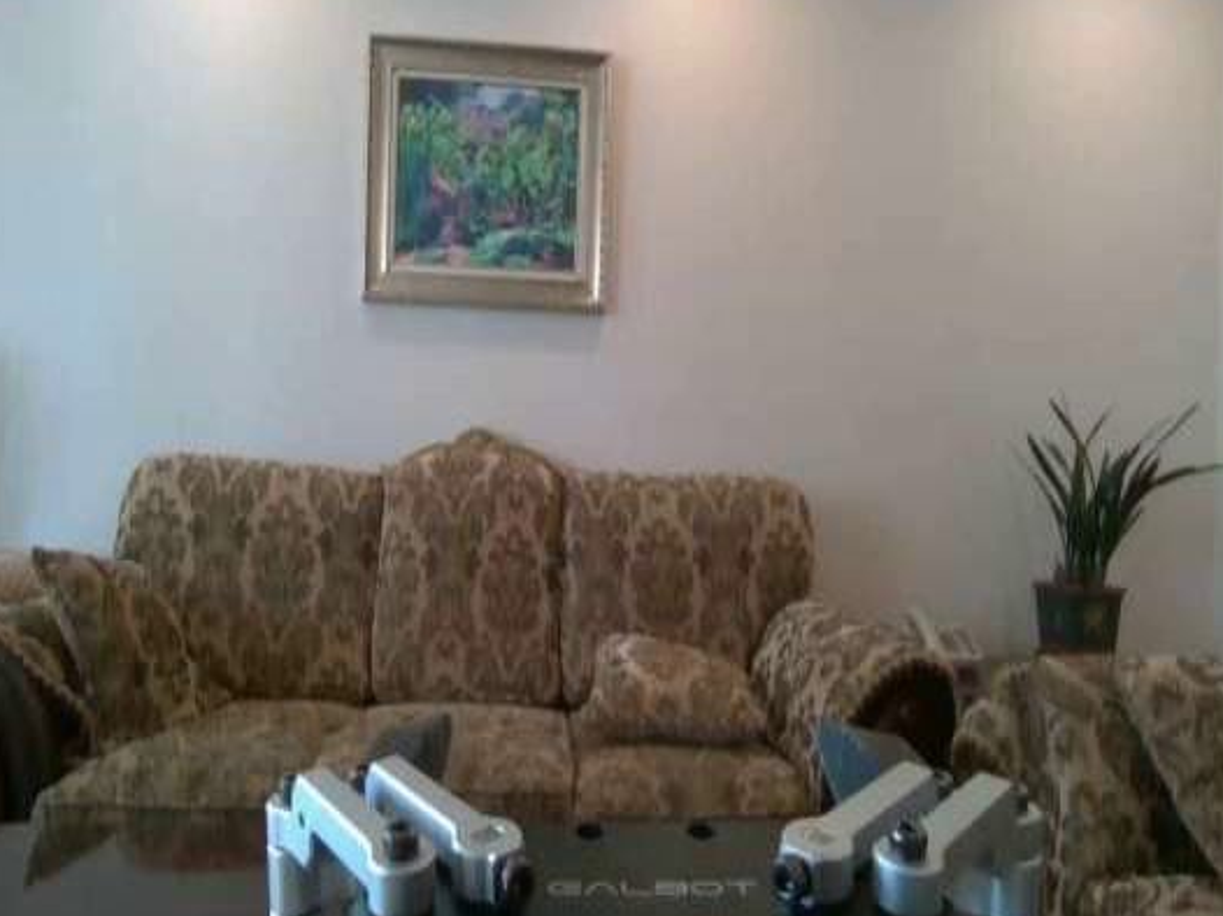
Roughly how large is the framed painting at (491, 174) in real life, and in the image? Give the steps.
True size ≈ 76.5 cm
Edges: (370, 169), (605, 180)
Apparent size = √((605 - 370)² + (180 - 169)²) = 235 px
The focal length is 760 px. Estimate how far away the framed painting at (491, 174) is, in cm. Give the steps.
Distance = focal length · true size / apparent size = 760 · 76.5 / 235 = 247.4 cm
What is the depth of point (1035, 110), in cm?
258.4
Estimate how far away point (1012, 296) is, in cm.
257.6
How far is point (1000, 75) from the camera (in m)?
2.578
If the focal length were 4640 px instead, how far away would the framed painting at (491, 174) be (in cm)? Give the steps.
Distance = focal length · true size / apparent size = 4640 · 76.5 / 235 = 1510.5 cm
